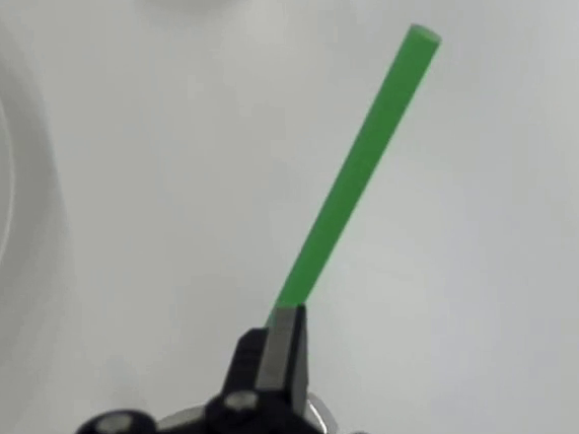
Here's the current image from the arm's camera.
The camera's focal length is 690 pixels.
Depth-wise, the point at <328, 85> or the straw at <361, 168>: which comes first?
straw at <361, 168>

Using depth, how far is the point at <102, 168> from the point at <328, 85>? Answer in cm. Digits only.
16

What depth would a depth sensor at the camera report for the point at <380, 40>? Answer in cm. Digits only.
49

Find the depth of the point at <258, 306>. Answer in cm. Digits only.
37

